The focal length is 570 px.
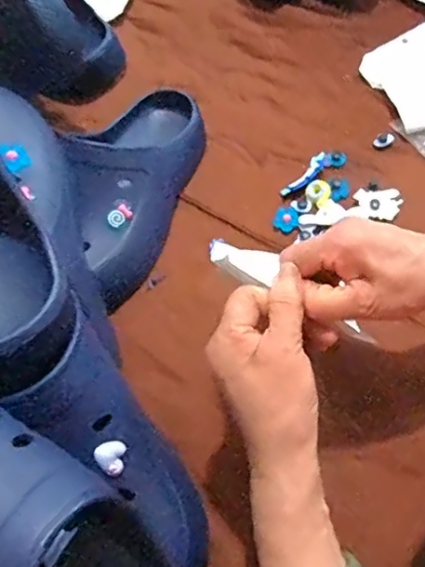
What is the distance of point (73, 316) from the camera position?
1.280 feet

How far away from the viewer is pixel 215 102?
635mm

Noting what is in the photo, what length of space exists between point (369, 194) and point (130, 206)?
21.9 cm

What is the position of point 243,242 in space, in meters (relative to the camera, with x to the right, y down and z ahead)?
(0.030, -0.040, 0.526)

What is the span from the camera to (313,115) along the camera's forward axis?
0.600 m

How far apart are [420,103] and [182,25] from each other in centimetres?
33.8

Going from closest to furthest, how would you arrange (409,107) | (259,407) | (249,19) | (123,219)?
(259,407) < (123,219) < (409,107) < (249,19)

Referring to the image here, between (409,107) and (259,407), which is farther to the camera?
(409,107)

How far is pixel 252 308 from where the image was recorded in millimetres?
344

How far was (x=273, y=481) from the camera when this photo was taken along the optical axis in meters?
0.321

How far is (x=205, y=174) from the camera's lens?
0.575 metres

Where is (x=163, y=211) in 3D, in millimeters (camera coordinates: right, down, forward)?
(-43, -68, 535)

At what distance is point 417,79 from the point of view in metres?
0.574

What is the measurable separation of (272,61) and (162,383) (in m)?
0.406

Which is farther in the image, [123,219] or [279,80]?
[279,80]

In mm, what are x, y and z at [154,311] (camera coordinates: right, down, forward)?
(-48, 23, 510)

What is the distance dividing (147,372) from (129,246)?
0.359 ft

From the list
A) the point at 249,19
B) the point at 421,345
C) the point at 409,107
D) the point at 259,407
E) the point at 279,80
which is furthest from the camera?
the point at 249,19

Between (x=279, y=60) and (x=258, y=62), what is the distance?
2.6 cm

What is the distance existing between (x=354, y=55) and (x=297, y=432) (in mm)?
477

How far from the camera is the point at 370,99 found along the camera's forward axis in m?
0.590

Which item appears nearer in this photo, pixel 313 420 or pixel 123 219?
pixel 313 420

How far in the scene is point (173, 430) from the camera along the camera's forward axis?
0.452 metres
